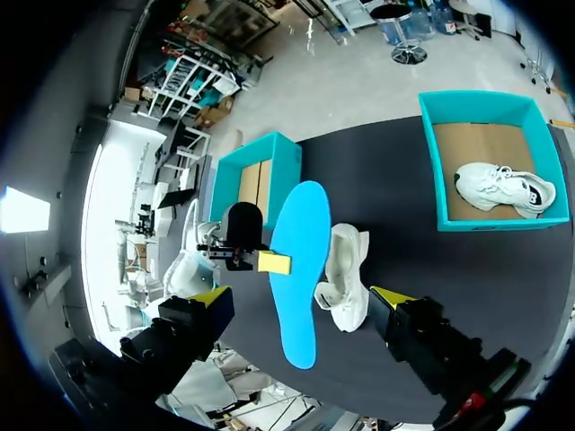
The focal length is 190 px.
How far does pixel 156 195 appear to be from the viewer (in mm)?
1874

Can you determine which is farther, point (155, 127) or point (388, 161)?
point (155, 127)

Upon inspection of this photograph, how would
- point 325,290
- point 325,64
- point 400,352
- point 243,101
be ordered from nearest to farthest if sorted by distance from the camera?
point 400,352 → point 325,290 → point 325,64 → point 243,101

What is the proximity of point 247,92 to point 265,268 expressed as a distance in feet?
11.17

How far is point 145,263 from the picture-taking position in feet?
9.99

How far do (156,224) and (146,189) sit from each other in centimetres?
213.8

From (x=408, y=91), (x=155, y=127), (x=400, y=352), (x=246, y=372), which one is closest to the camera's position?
(x=400, y=352)

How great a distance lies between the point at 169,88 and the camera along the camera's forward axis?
2210 mm

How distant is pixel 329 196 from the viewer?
1.864ft

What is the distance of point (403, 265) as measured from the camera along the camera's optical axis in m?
0.41

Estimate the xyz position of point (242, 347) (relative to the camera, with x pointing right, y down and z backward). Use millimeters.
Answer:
(-295, 628, -748)

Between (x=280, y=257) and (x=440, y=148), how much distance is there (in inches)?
18.70

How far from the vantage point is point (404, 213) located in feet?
1.41

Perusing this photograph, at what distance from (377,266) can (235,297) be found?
657 mm

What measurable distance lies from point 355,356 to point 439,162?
54.7 cm

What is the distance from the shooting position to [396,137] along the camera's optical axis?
1.485 feet

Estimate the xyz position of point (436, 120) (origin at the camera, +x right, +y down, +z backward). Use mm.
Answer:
(361, -270, -359)

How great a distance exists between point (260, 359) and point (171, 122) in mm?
4769

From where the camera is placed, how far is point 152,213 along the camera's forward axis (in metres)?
2.62

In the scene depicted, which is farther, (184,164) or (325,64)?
(184,164)

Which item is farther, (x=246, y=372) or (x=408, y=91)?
(x=408, y=91)

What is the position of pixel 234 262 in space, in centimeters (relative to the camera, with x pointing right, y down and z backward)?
(-10.4, 6.5, -27.6)

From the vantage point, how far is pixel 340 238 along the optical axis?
0.45 meters
